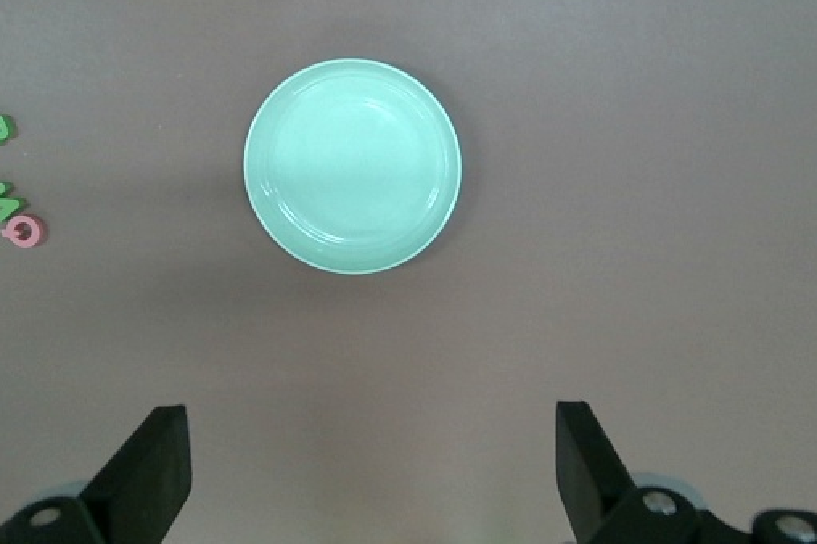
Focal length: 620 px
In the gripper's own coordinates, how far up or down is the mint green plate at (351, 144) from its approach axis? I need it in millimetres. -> up: 51 millimetres
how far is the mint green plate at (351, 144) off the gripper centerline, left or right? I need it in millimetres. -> left: 44 millimetres
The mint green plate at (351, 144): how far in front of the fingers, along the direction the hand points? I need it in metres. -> 0.431 metres
